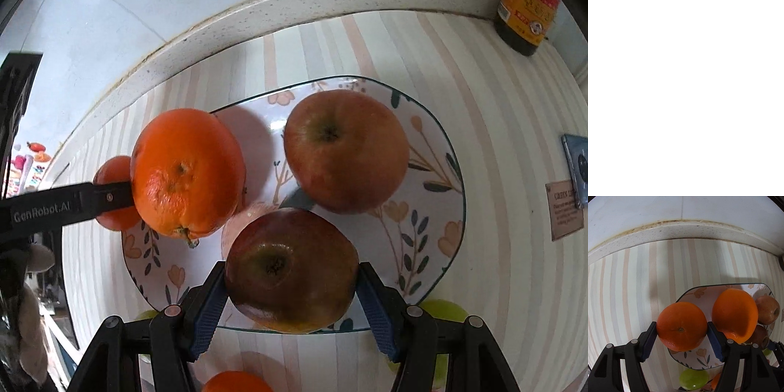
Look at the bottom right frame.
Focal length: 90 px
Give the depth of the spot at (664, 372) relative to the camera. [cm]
Roughly 16.0 cm
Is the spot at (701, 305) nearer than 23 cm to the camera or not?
Yes
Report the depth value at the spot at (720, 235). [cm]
Roughly 18.4 cm
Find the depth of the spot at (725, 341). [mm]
Roughly 71 mm
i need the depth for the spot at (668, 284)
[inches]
Roughly 7.0 in
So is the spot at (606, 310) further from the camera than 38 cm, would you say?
No
